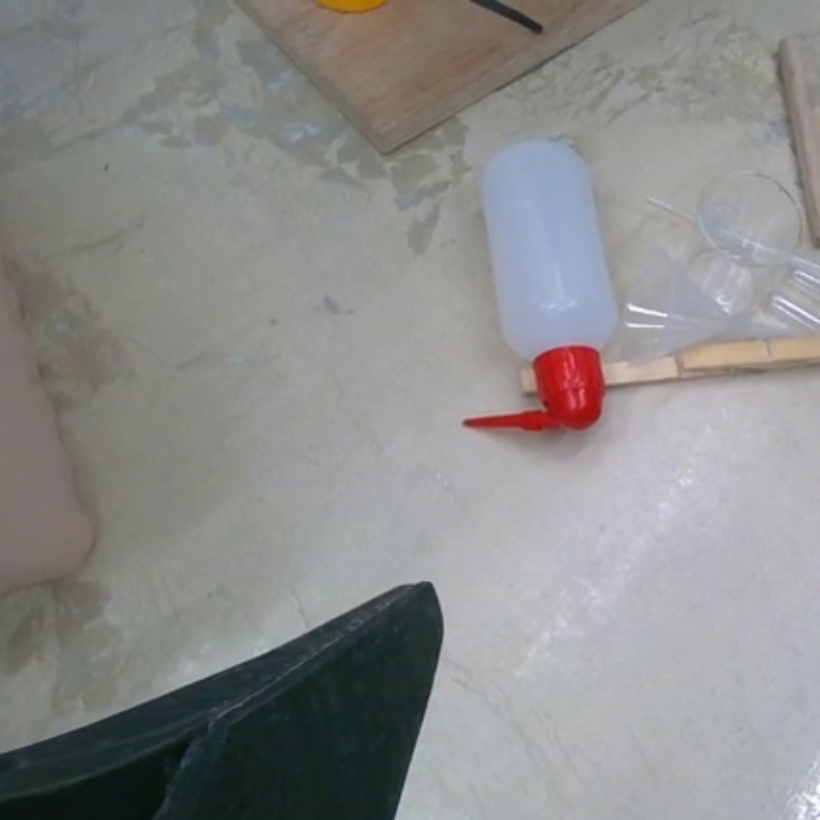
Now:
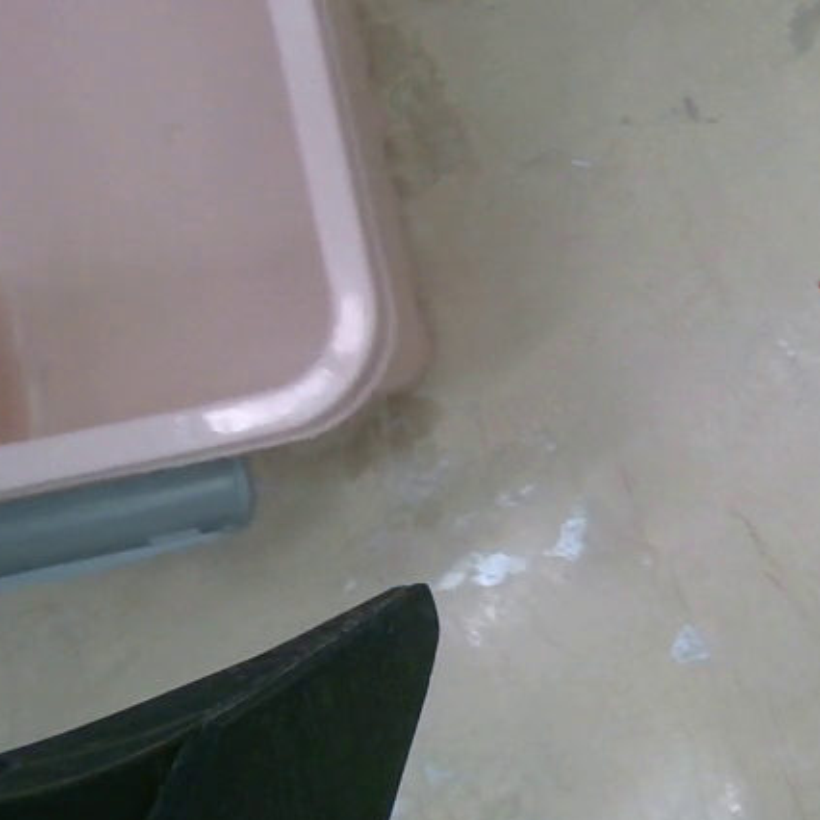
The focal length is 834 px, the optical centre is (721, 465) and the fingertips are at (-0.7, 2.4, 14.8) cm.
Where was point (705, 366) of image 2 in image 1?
[369, 507]
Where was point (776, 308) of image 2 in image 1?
[428, 449]
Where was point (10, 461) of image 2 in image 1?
out of view
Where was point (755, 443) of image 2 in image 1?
[425, 564]
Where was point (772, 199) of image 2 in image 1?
[411, 363]
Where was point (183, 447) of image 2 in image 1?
out of view
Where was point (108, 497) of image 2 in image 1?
out of view
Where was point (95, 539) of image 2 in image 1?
out of view
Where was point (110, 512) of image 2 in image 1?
out of view
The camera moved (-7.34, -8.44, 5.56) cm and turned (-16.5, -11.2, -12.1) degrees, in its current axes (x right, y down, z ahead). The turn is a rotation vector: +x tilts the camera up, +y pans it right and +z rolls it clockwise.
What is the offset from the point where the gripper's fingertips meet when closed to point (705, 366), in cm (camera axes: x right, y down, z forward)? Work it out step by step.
In image 1: (369, 507)
Lens distortion: small
Corrected for the turn = (369, 507) rotated by (16.5, 11.2, 12.1) degrees = (563, 211)
Disparity in y = 211 − 366 = -155 px
Pixels from centre = 211 − 465 = -254 px
Depth = (focal length × move down − pixels from centre × move ahead) / disparity = (834 × (-8.44) − (-254) × 5.56) / (-155) = (-7038.96 − (-1412.24)) / (-155) = -5626.72 / (-155) = 36.3 cm
Right of the camera = (x − centre x) × depth / focal length = (705 − 721) × 36.3 / 834 = -0.7 cm
Down from the camera = (y − centre y) × depth / focal length = (366 − 465) × 36.3 / 834 = -4.3 cm
Offset = (right, down, depth) − fingertips = (-0.7, -4.3, 36.3) − (-0.7, 2.4, 14.8) = (0.0, -6.7, 21.5) cm
Is that point where the fingertips would close? no
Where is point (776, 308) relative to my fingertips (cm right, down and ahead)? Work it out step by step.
In image 1: (428, 449)
Lens distortion: small
Corrected for the turn = (428, 449) rotated by (16.5, 11.2, 12.1) degrees = (625, 162)
Disparity in x = 625 − 776 = -151 px
Pixels from centre = 625 − 721 = -96 px
Depth = (focal length × move right − pixels from centre × move ahead) / disparity = (834 × (-7.34) − (-96) × 5.56) / (-151) = (-6121.56 − (-533.76)) / (-151) = -5587.8 / (-151) = 37.0 cm
Right of the camera = (x − centre x) × depth / focal length = (776 − 721) × 37.0 / 834 = 2.4 cm
Down from the camera = (y − centre y) × depth / focal length = (308 − 465) × 37.0 / 834 = -7.0 cm
Offset = (right, down, depth) − fingertips = (2.4, -7.0, 37.0) − (-0.7, 2.4, 14.8) = (3.1, -9.4, 22.2) cm
Is that point where the fingertips would close? no
